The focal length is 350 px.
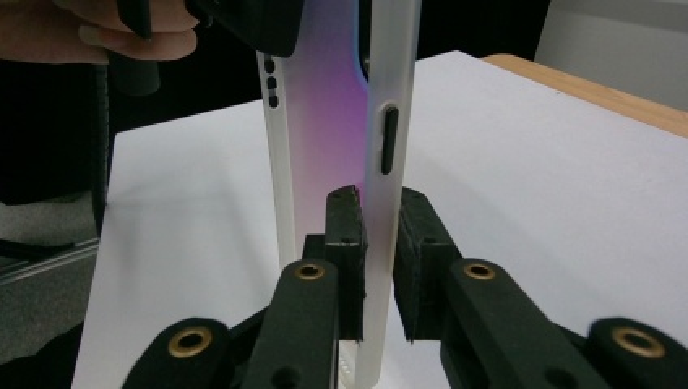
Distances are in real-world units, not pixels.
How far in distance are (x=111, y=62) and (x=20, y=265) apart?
135.7 centimetres

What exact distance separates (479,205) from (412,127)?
0.455ft

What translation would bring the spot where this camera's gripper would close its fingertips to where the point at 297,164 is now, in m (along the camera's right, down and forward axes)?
(-0.026, -0.018, 0.022)

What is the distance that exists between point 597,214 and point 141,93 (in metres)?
0.32

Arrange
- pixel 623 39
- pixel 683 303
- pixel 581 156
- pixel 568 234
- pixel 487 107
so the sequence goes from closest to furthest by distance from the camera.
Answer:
pixel 683 303 < pixel 568 234 < pixel 581 156 < pixel 487 107 < pixel 623 39

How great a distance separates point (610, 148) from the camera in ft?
1.04

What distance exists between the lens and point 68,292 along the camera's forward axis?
104.4cm

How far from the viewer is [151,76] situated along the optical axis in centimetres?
20.3

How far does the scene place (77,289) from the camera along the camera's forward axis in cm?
104.9

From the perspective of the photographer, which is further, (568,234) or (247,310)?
(568,234)

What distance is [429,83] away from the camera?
18.48 inches

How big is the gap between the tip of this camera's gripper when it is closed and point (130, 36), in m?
0.16

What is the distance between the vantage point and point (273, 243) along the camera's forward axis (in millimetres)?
264

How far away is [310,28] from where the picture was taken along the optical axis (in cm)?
9.8

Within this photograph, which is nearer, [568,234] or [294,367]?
[294,367]

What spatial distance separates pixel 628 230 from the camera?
9.48 inches

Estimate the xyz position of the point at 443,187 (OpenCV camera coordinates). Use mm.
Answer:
(85, -6, 298)

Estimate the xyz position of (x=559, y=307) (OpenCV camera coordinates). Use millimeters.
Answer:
(125, 66, 202)

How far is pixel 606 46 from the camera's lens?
4.210 ft

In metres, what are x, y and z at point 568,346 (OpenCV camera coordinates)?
(0.032, 0.022, 0.050)

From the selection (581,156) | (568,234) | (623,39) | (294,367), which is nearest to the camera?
(294,367)

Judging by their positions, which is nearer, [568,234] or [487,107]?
[568,234]

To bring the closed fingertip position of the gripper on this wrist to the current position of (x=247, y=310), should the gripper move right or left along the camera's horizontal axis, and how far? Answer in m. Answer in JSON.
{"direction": "left", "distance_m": 0.069}

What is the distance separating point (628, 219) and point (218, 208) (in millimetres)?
315

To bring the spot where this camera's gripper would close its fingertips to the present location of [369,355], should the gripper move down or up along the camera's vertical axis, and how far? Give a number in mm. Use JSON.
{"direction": "down", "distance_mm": 37}

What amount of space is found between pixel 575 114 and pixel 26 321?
1.35 metres

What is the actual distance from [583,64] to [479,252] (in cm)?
152.9
